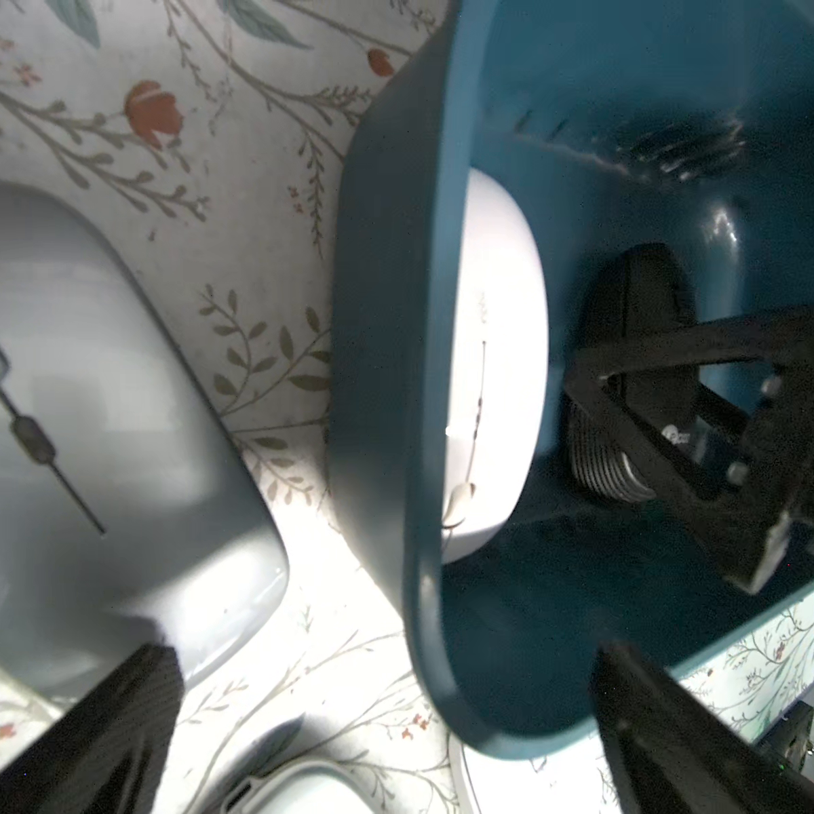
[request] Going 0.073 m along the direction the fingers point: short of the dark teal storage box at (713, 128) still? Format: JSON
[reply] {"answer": true}
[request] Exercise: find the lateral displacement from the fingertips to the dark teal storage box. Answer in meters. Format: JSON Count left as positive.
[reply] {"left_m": -0.115}
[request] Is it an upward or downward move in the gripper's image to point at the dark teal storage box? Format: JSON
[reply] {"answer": "up"}
